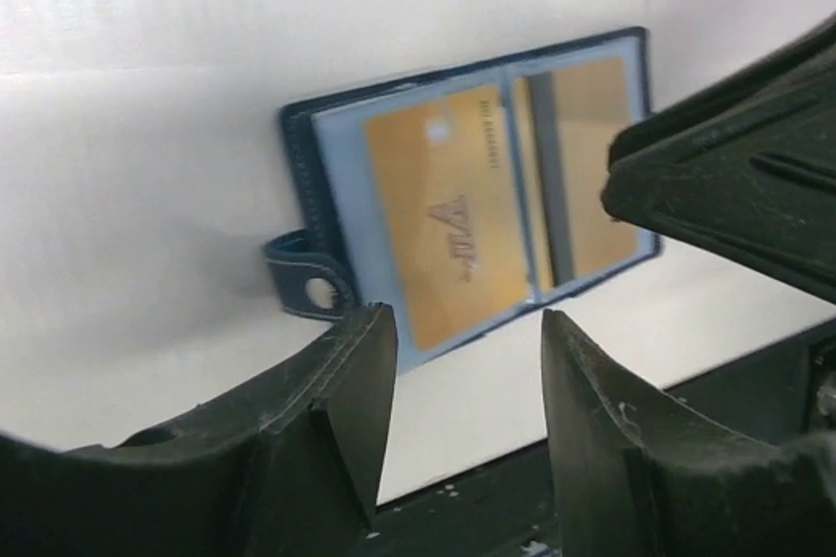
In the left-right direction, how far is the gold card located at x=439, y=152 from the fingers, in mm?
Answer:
12 millimetres to the left
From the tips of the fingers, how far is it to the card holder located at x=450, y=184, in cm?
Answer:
8.1 centimetres
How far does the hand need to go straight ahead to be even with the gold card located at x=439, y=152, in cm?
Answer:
7.9 centimetres
